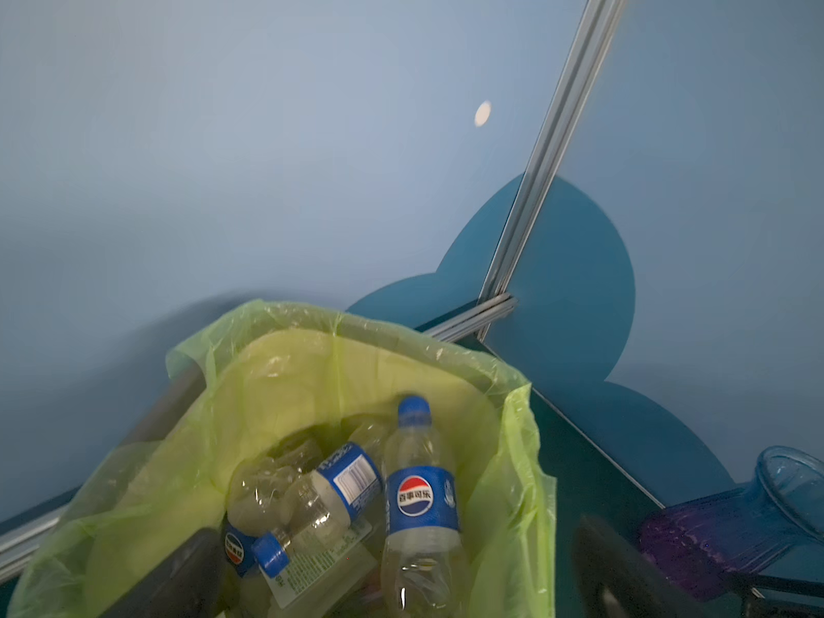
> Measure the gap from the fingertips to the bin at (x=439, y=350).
18.4 centimeters.
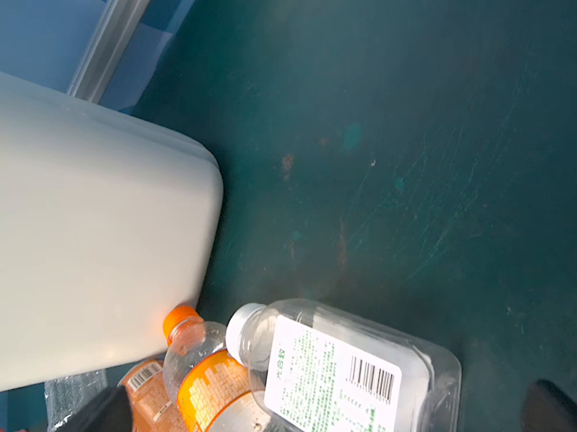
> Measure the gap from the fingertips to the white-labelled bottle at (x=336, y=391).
13.9 centimeters.
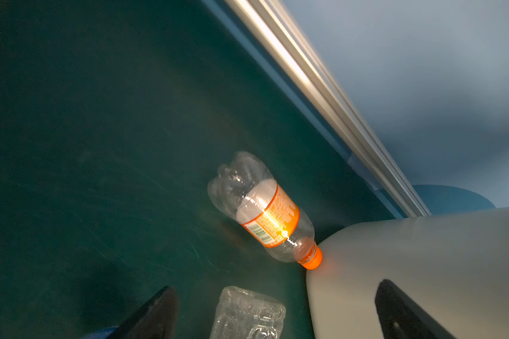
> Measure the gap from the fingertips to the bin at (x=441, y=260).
16.1 centimeters.
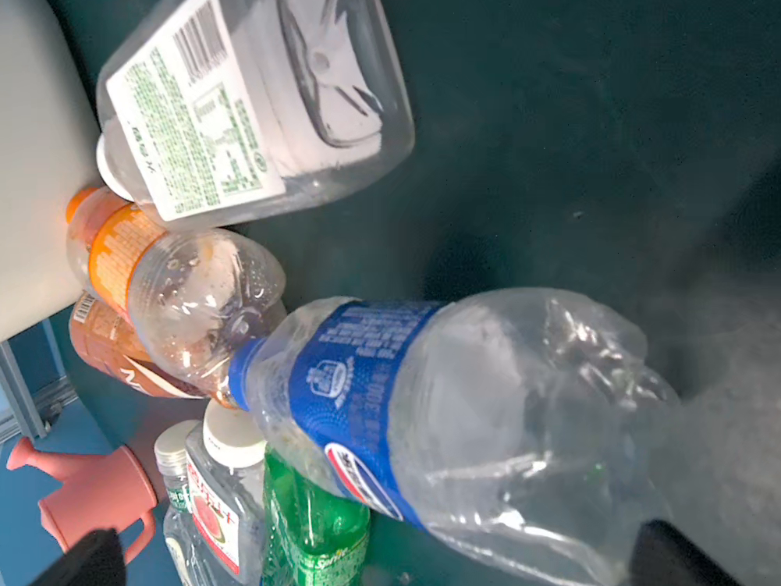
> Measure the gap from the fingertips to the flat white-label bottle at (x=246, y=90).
9.8 centimeters.
